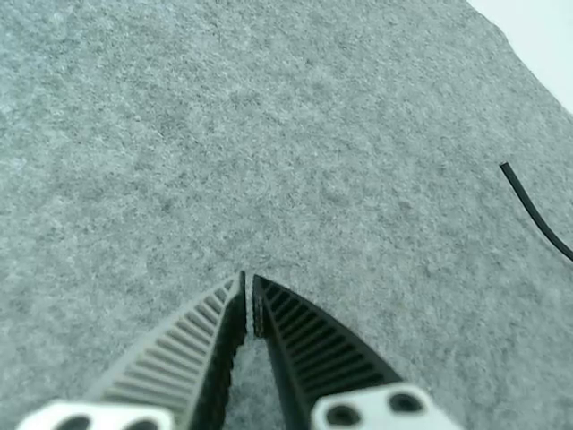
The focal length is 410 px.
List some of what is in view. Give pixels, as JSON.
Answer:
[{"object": "cable", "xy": [537, 216]}]

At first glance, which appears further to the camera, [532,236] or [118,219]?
[532,236]

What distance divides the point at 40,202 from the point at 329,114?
0.115 meters

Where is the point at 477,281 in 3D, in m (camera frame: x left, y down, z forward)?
(-0.093, 0.033, 0.192)

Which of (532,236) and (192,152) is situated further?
(532,236)

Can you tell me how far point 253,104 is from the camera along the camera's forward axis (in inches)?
6.51

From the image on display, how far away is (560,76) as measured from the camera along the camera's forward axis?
0.251 metres

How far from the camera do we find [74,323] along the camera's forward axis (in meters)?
0.124

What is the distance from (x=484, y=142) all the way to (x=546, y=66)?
0.270 ft

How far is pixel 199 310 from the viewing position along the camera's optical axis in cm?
10.9

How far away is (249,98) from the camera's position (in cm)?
16.5

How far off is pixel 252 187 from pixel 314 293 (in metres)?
0.048

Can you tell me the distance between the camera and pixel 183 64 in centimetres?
15.7

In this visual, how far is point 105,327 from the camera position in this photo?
0.127m

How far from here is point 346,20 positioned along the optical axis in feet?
0.631

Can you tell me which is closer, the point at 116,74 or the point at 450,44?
the point at 116,74

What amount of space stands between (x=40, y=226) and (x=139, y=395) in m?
0.071

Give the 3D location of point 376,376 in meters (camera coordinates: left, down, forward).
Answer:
(-0.020, 0.034, 0.083)
